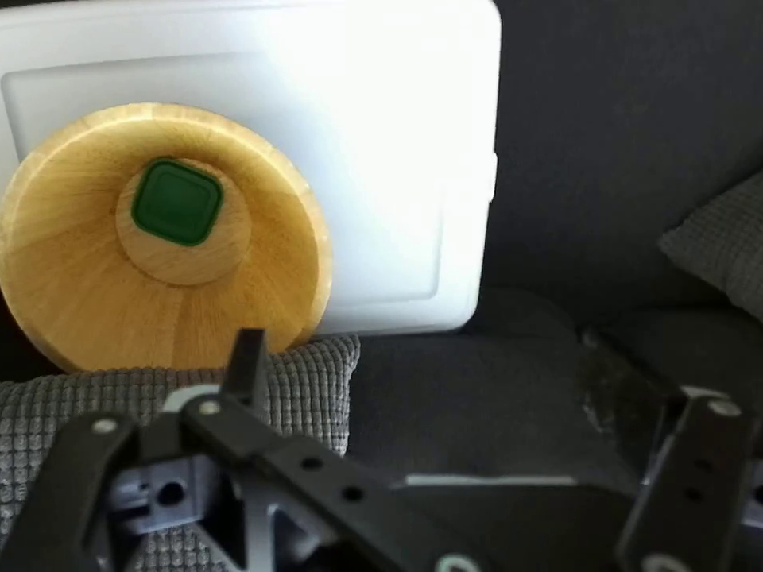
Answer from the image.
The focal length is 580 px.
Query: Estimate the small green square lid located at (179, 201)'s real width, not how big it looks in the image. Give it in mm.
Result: 92 mm
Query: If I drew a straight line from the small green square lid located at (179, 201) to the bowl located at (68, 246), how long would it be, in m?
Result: The distance is about 0.128 m.
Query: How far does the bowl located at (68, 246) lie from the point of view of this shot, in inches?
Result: 23.9 in or so.
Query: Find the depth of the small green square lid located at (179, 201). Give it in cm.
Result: Depth: 66.0 cm.
